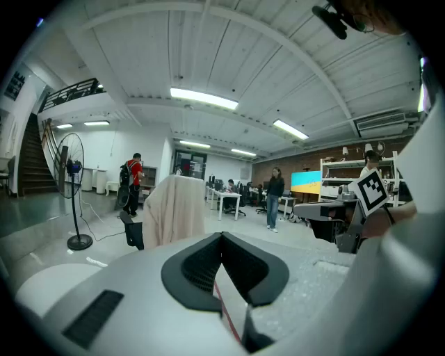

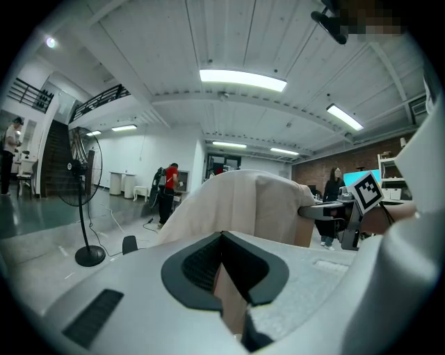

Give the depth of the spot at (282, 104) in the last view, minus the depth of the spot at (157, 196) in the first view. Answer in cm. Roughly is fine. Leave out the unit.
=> 127
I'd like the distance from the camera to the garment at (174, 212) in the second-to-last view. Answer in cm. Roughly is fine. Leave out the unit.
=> 61
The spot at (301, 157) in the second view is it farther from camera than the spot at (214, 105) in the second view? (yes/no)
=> Yes.
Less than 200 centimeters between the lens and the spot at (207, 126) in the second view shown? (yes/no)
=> No.
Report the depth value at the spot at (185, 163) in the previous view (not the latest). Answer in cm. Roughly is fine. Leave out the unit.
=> 488
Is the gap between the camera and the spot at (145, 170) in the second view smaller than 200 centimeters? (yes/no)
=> No.
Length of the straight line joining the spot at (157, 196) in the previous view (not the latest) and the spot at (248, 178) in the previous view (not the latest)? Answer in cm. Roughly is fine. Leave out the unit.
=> 510
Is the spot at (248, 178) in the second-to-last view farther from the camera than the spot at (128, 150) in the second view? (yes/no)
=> Yes.
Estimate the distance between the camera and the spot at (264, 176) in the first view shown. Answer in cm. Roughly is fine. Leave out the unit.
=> 543
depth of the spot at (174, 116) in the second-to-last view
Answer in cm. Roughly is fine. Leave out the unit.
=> 281
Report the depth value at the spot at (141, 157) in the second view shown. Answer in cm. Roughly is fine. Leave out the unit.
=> 301
